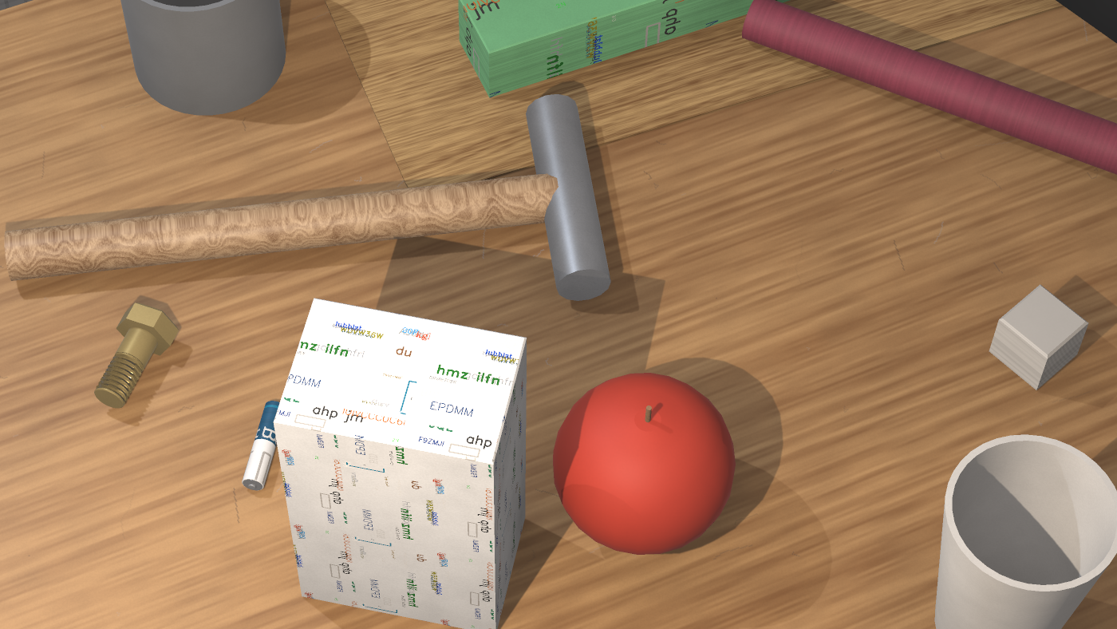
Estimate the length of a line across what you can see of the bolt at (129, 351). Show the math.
Real size ≈ 5.2 cm
Endpoints: (96, 395), (162, 310)
Size in pixels = √((162 - 96)² + (395 - 310)²) = 108 px
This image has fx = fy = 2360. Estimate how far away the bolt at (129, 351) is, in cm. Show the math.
Depth = focal length · real size / size in pixels = 2360 · 5.2 / 108 = 113.6 cm
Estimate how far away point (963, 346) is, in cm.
115.6
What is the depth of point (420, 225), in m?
1.168
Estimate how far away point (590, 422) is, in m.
1.047
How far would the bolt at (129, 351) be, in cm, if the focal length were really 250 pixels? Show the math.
Depth = focal length · real size / size in pixels = 250 · 5.2 / 108 = 12.0 cm
